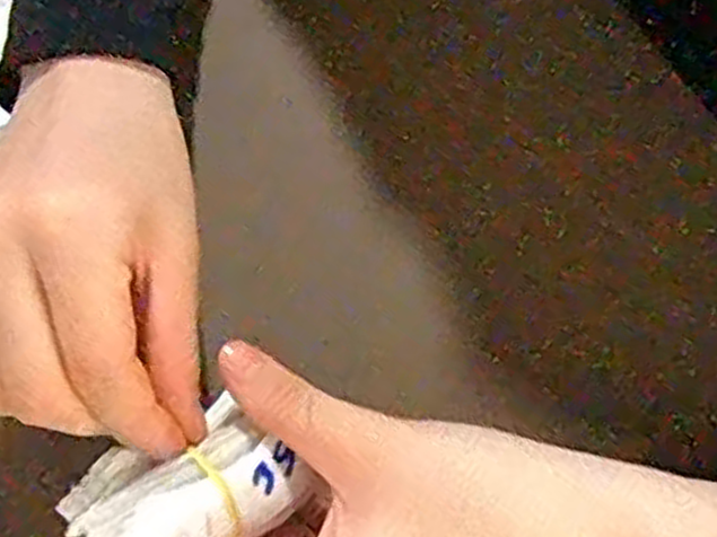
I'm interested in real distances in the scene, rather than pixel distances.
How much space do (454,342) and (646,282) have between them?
8.4 cm

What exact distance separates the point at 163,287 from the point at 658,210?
22.1 centimetres

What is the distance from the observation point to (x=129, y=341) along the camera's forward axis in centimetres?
24.5

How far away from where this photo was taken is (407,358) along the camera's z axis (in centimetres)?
38.8

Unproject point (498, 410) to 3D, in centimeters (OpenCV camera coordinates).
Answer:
(5.8, 5.8, 38.0)

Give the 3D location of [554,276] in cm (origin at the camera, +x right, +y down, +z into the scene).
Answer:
(8.5, 0.3, 38.8)

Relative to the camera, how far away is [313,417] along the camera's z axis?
10.42 inches

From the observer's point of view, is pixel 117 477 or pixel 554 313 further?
pixel 554 313

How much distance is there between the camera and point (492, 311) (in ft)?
1.28

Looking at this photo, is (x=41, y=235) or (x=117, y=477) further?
(x=117, y=477)

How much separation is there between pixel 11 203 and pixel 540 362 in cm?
23.1

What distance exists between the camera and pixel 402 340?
38.9 centimetres

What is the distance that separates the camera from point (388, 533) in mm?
251

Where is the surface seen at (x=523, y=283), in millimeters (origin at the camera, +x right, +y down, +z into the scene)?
(72, 6, 390)

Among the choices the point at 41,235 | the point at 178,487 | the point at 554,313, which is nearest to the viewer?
the point at 41,235

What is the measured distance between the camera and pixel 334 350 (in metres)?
0.39

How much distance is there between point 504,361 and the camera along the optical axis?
38.5 cm

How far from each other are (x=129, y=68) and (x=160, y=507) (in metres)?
0.14

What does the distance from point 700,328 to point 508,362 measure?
7.8 cm

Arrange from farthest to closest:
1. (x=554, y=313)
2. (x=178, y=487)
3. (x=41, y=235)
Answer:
(x=554, y=313) > (x=178, y=487) > (x=41, y=235)

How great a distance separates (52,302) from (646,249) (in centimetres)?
24.8

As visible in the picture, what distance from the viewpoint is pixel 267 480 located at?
0.886 feet

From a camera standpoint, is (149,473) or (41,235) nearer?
(41,235)
